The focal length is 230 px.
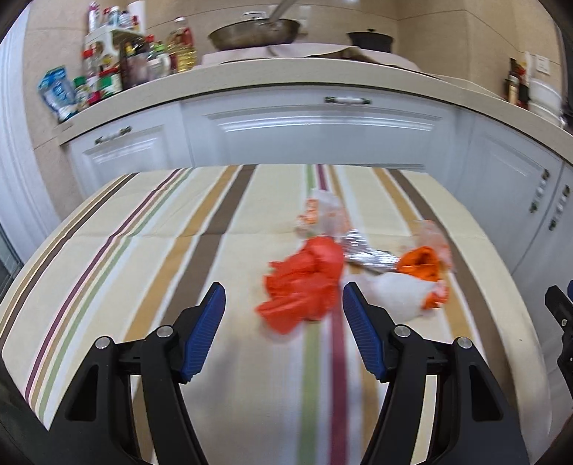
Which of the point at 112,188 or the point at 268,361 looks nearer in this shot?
the point at 268,361

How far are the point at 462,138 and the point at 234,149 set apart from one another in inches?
27.67

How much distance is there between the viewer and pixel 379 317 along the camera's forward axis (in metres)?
0.083

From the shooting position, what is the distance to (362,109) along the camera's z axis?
0.492m

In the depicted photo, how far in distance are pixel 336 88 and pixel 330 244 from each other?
0.444 meters

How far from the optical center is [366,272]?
209mm

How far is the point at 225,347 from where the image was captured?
15.6 cm

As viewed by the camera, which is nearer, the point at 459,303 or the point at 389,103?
the point at 459,303

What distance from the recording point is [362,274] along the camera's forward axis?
207 millimetres

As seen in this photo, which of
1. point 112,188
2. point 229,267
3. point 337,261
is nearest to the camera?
point 337,261

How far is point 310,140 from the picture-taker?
531mm

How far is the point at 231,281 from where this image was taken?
20.8cm

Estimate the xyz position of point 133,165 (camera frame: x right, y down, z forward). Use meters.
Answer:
(-0.401, -0.174, 0.482)

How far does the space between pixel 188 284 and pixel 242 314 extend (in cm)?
6.7

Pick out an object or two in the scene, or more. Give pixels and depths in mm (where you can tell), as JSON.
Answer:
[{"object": "orange wrapper", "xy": [421, 265], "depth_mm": 171}, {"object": "silver foil wrapper", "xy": [366, 254], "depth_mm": 209}, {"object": "pan", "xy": [255, 32]}, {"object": "pot", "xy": [371, 38]}, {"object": "striped tablecloth", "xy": [137, 231], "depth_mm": 278}, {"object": "white tissue wad", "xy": [395, 294], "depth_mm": 145}]

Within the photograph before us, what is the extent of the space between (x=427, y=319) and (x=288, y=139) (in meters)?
0.487

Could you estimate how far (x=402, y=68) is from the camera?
1.422 ft

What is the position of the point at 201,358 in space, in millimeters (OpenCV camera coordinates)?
(-33, 49, 75)
